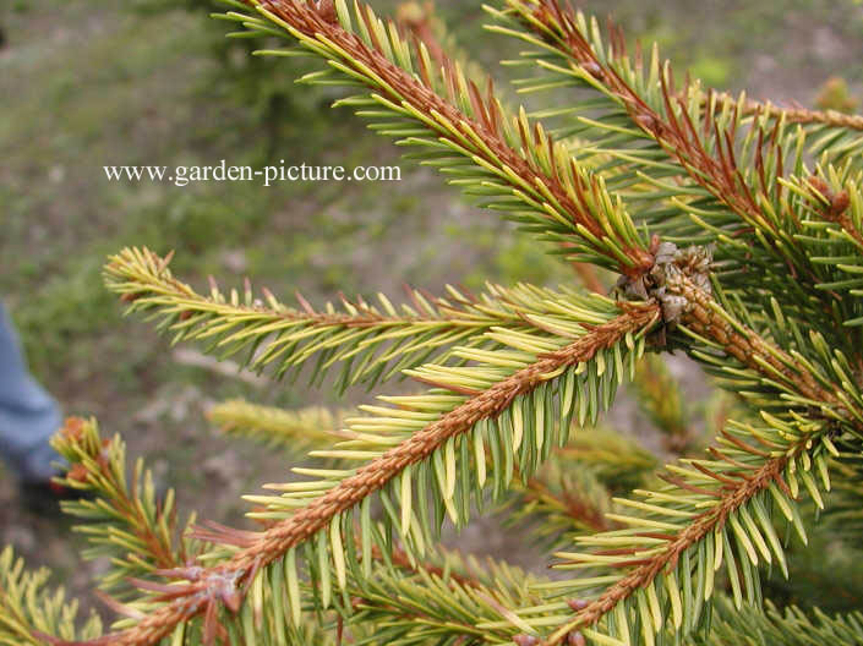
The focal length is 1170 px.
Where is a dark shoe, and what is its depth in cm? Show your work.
Location: (47, 494)
Edge pixels: (21, 497), (83, 492)
Size in the image = sqrt((83 - 21)**2 + (497 - 492)**2) = 62 px
Real size ~ 20.0 cm
Depth = focal length * real size / size in the image = 1170 * 20.0 / 62 = 377.4 cm
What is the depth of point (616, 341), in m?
1.709
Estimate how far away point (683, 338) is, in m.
1.747
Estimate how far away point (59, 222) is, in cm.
466.4
